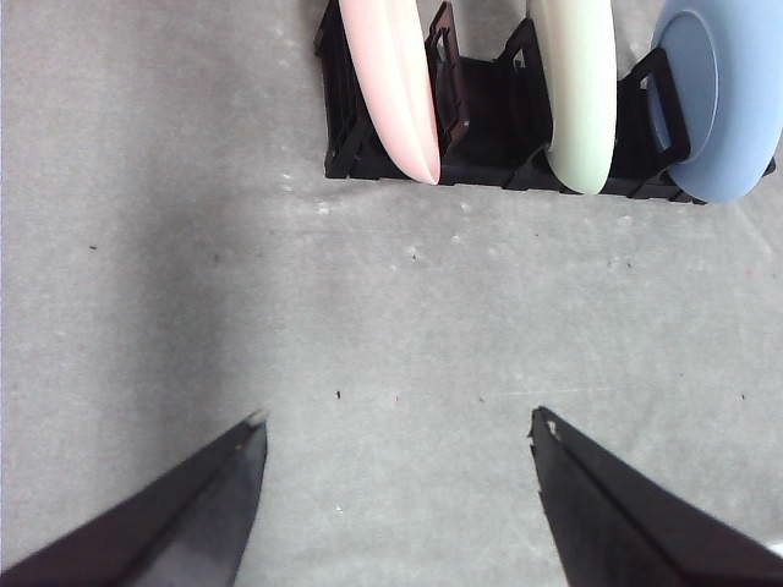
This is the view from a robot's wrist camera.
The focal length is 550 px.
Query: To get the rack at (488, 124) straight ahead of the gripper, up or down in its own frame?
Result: Up.
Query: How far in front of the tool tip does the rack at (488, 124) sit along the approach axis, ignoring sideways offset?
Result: 39.5 cm.
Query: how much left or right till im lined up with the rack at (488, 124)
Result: Right: 7.4 cm.
